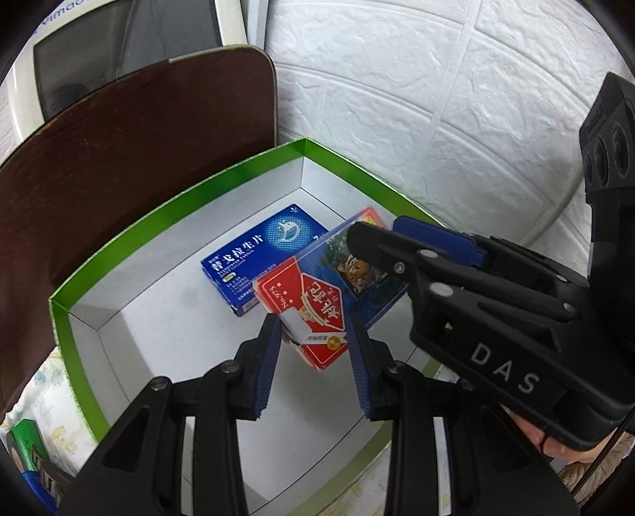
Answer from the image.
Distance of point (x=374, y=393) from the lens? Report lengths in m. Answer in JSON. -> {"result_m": 0.068}
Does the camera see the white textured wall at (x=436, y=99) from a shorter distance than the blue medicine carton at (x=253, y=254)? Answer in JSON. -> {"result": true}
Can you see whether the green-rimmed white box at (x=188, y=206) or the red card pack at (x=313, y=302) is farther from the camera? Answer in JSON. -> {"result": "green-rimmed white box"}
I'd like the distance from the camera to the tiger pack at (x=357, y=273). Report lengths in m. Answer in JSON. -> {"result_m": 0.132}
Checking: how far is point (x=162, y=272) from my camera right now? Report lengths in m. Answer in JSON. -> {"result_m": 0.184}
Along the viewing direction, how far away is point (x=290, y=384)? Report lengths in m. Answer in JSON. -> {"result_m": 0.159}
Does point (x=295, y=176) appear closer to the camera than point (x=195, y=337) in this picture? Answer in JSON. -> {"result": false}
